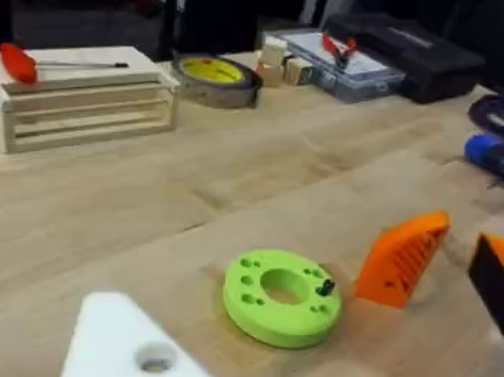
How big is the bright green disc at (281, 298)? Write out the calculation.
Real size ~ 8.5 cm
Edge pixels: (225, 277), (336, 320)
Apparent size = sqrt((336 - 225)**2 + (320 - 277)**2) = 119 px
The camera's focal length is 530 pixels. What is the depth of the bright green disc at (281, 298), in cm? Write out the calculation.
Depth = focal length * real size / apparent size = 530 * 8.5 / 119 = 37.9 cm
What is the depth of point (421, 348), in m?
0.396
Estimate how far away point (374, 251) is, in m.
0.410
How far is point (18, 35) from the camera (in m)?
2.919
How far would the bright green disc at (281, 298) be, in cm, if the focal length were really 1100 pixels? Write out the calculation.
Depth = focal length * real size / apparent size = 1100 * 8.5 / 119 = 78.6 cm
